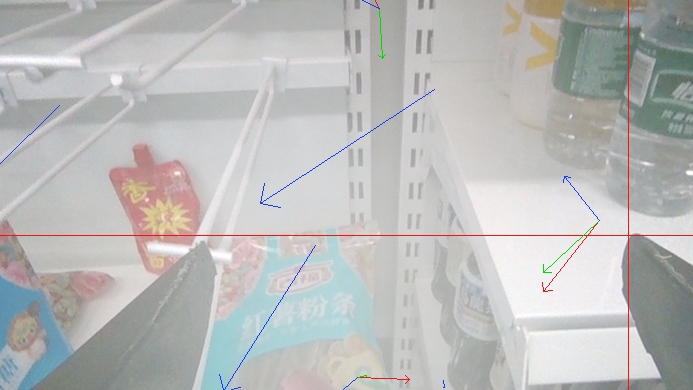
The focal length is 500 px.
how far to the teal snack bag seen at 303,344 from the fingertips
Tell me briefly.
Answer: About 44.0 cm from the teal snack bag seen at 303,344.
